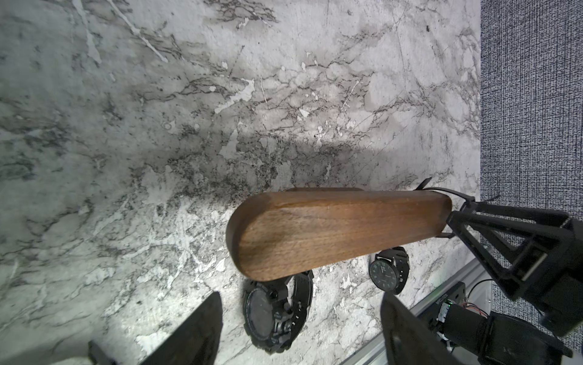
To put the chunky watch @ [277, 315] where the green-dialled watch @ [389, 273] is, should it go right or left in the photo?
Right
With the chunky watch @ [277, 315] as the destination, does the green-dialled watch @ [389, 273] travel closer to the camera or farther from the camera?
Closer
